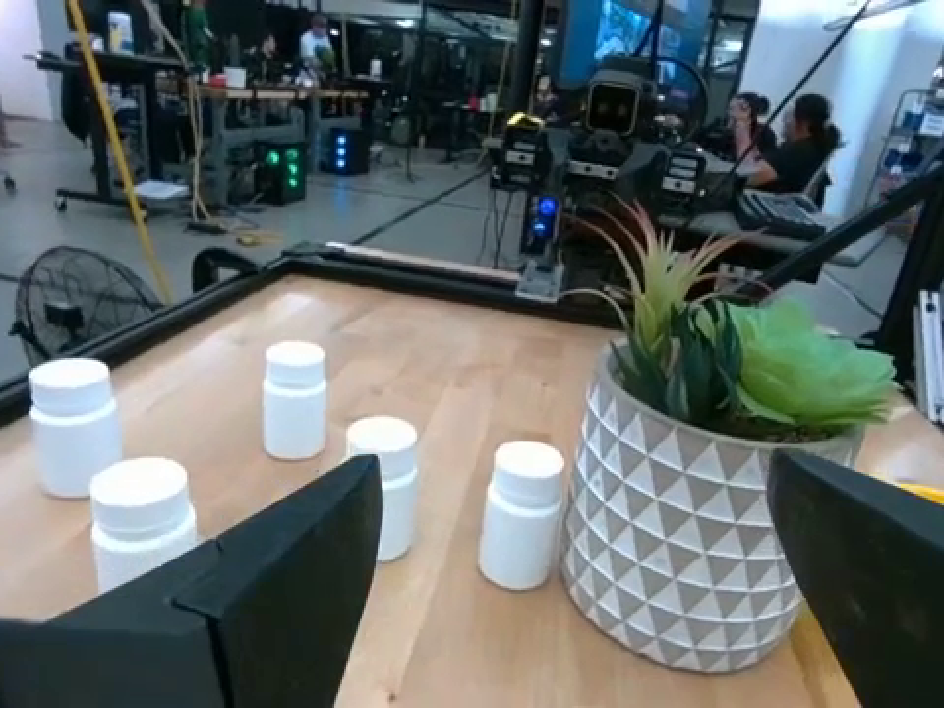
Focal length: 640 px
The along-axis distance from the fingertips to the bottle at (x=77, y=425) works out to 212 mm.
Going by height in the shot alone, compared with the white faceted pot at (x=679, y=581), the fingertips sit higher.
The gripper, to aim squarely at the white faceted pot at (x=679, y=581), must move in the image down.
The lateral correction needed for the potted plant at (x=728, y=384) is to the right.
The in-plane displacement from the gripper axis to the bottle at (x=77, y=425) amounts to 247 mm to the left and 95 mm down.
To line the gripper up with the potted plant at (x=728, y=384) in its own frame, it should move 78 mm to the right and 43 mm down.
